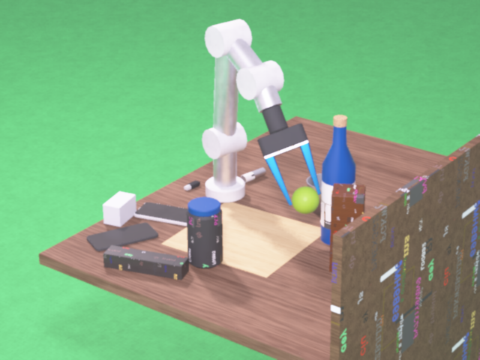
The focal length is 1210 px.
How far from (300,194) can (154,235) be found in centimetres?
35.6

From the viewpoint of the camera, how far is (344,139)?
267.7 centimetres

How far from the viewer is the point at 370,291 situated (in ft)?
7.590

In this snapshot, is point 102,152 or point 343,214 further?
point 102,152

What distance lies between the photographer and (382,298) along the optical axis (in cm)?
236.4

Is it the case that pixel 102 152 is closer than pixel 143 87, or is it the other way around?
pixel 102 152

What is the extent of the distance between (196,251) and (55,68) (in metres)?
3.588

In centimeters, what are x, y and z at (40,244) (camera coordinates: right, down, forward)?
(-72.1, 23.1, 436.0)

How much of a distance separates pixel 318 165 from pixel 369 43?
10.899 feet

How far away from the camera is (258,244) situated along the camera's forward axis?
9.088ft

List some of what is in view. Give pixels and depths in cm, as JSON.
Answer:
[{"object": "phone", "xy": [163, 213], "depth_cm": 290.3}, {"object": "battery", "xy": [253, 175], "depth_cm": 308.0}]

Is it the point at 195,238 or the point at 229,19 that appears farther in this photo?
the point at 229,19

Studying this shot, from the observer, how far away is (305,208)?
8.945 ft

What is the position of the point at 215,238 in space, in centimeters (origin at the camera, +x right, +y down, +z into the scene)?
(-5.3, 12.7, 264.0)

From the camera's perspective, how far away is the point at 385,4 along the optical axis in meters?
7.027

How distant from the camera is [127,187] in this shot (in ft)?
15.720

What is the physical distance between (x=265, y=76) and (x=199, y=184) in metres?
0.420

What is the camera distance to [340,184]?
262.5 cm
